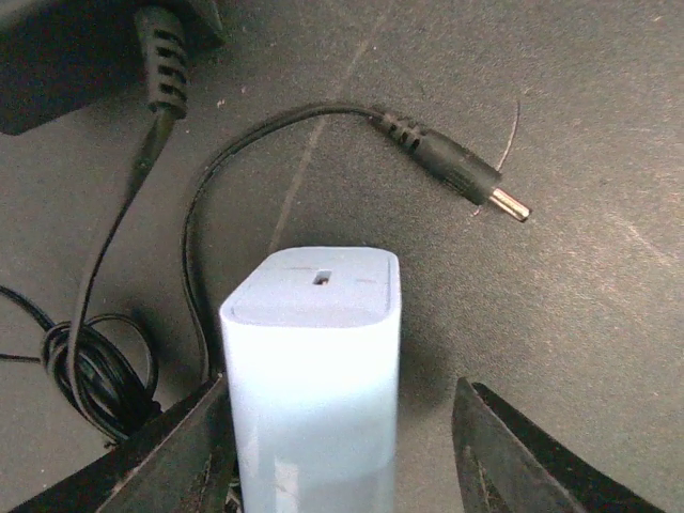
Query: Quick sanity check: the spot at pixel (544, 275) more than 16 cm out from the camera?
Result: No
Query: Roughly how far is the spot at pixel (548, 196) from the spot at pixel (274, 72) in the actual scene?
Result: The 3D distance between the spot at pixel (548, 196) and the spot at pixel (274, 72) comes to 6.4 cm.
Query: Point to the white adapter, then give the depth in centimeters.
Result: (315, 364), 5.7 cm
